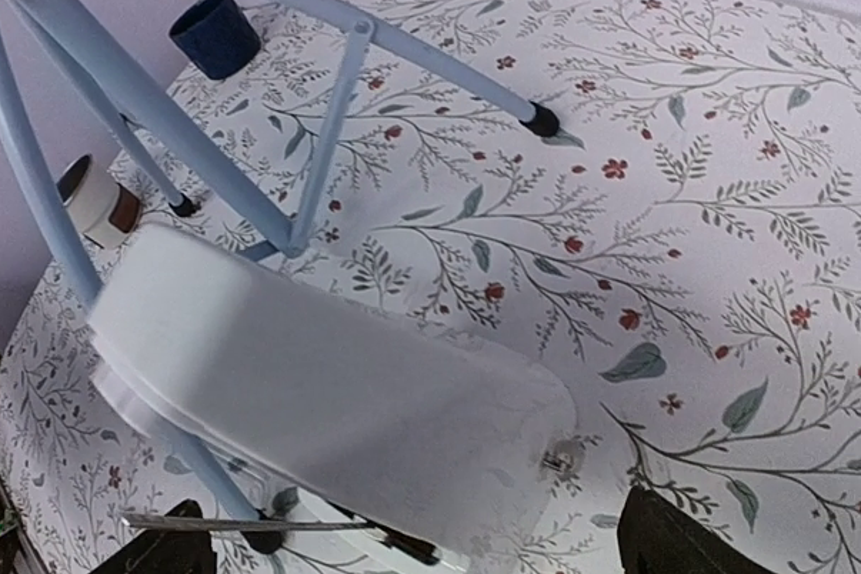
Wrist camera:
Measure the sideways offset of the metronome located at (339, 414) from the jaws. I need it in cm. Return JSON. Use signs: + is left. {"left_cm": 1.4}
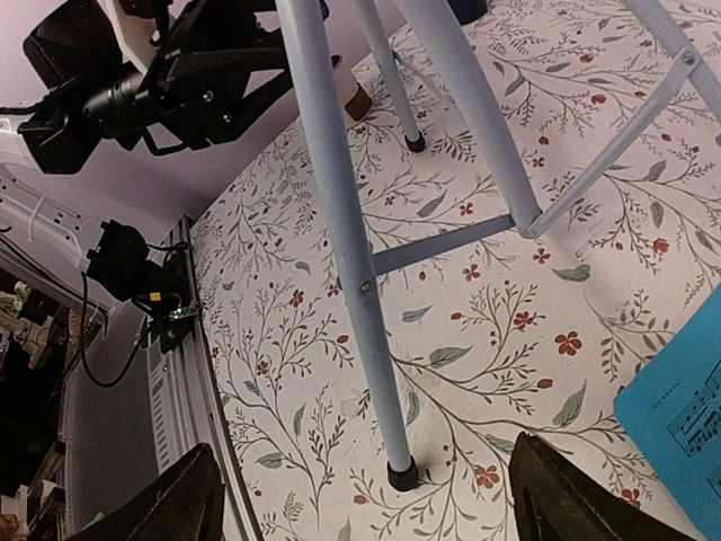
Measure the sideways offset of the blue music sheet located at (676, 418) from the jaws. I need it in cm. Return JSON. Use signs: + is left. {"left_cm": -17.2}
